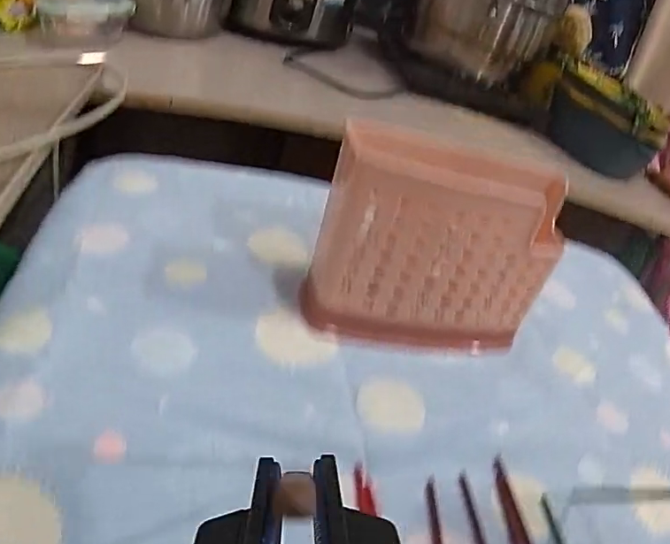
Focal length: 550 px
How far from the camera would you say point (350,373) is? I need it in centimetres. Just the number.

38.1

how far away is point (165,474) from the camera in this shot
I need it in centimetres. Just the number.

28.1

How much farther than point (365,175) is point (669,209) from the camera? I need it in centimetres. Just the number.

57.1

